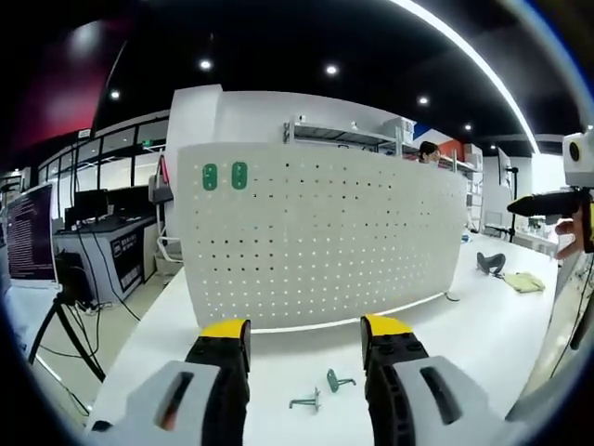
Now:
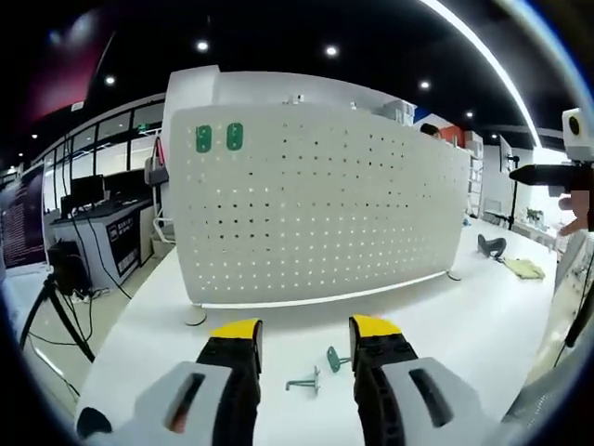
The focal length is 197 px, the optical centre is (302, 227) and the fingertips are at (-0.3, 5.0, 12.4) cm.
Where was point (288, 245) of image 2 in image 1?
[291, 277]
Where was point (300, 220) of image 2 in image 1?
[302, 254]
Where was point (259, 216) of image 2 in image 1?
[264, 251]
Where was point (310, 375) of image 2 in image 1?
[310, 395]
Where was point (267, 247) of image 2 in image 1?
[272, 279]
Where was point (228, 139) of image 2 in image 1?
[233, 178]
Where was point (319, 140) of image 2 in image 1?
[319, 179]
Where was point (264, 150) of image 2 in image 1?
[268, 188]
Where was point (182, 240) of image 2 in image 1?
[191, 271]
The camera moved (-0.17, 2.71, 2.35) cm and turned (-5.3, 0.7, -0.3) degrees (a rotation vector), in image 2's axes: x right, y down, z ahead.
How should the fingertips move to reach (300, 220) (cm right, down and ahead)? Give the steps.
Match in image 1: (302, 254)
Lens distortion: small
Corrected for the turn = (302, 254) rotated by (5.3, -0.7, 0.3) degrees = (300, 236)
Disparity in y = 236 - 220 = 16 px
Pixels from centre = 236 - 227 = 9 px
Depth = (focal length * move down - pixels from centre * move ahead) / disparity = (197 * 2.71 - 9 * 2.35) / 16 = (533.87 - 21.15) / 16 = 512.72 / 16 = 32.0 cm
Right of the camera = (x - centre x) * depth / focal length = (300 - 302) * 32.0 / 197 = -0.3 cm
Down from the camera = (y - centre y) * depth / focal length = (220 - 227) * 32.0 / 197 = -1.1 cm
From the fingertips = (right, down, depth) - fingertips = (-0.3, -1.1, 32.0) - (-0.3, 5.0, 12.4) = (0.0, -6.1, 19.6) cm
Is that point where the fingertips would close? no
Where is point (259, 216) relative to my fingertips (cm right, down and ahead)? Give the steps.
Match in image 1: (264, 251)
Lens distortion: too large to triangulate
Depth by eye: about 31.2 cm
Right of the camera = (x - centre x) * depth / focal length = (259 - 302) * 31.2 / 197 = -6.8 cm
Down from the camera = (y - centre y) * depth / focal length = (216 - 227) * 31.2 / 197 = -1.7 cm
From the fingertips = (right, down, depth) - fingertips = (-6.8, -1.7, 31.2) - (-0.3, 5.0, 12.4) = (-6.5, -6.7, 18.8) cm
Is that point where the fingertips would close? no
